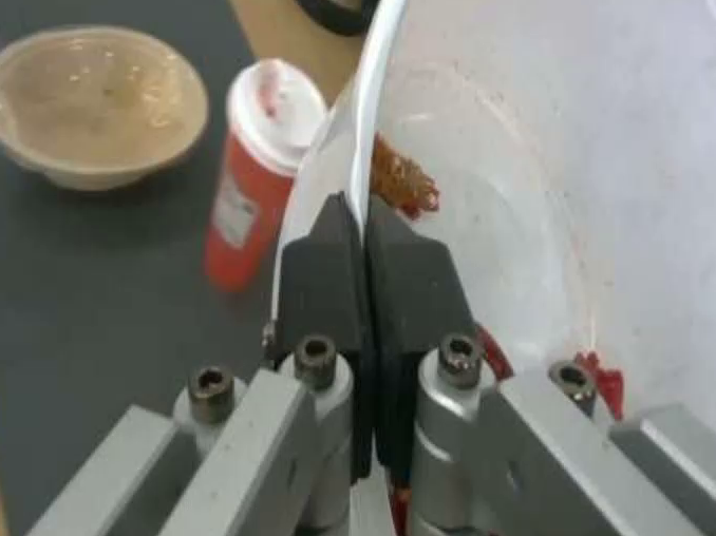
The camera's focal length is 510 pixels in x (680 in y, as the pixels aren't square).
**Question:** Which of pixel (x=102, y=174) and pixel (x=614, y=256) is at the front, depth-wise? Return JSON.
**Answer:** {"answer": "pixel (x=614, y=256)"}

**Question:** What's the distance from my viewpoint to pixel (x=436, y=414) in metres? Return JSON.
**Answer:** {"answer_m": 0.086}

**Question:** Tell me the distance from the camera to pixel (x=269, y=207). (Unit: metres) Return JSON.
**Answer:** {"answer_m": 0.455}

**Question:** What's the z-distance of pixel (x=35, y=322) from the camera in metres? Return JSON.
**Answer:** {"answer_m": 0.441}

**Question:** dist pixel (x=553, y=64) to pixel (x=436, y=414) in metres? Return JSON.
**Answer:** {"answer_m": 0.176}

